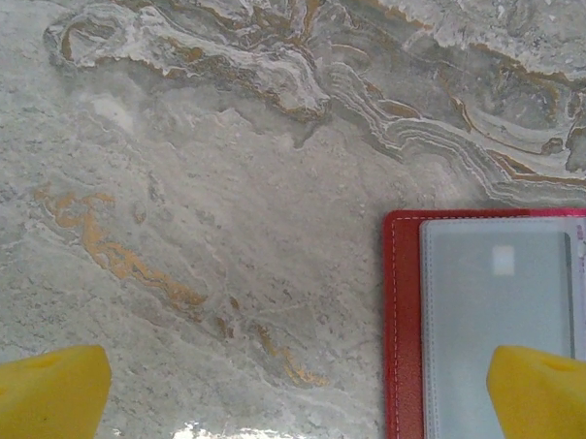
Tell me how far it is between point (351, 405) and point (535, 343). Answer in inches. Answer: 3.0 in
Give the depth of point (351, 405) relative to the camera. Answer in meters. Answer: 0.141 m
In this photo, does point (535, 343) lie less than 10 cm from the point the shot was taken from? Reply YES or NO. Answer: NO
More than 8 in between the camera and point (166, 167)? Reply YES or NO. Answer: NO
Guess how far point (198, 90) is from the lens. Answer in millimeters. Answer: 142 mm
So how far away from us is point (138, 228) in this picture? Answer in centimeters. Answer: 13.7 cm
